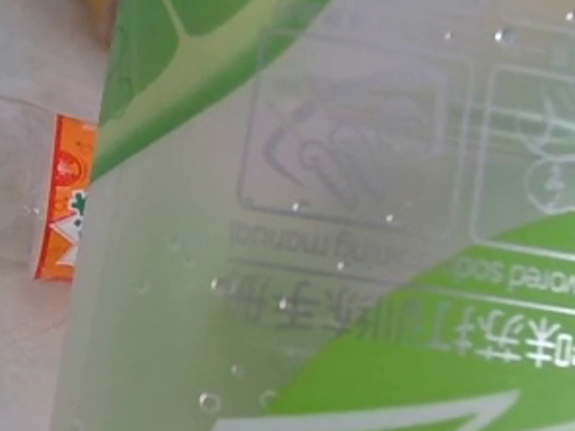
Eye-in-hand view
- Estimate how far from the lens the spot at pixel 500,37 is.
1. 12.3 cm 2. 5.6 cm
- 2
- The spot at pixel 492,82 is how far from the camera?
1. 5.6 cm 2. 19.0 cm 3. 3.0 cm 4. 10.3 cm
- 1
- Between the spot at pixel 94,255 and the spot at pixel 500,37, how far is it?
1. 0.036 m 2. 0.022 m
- 1
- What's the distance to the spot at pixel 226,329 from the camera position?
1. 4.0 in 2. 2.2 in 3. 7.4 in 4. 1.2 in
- 2
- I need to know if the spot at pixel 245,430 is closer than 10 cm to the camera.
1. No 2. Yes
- 2
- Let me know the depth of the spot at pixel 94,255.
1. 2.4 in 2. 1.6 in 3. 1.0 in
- 1
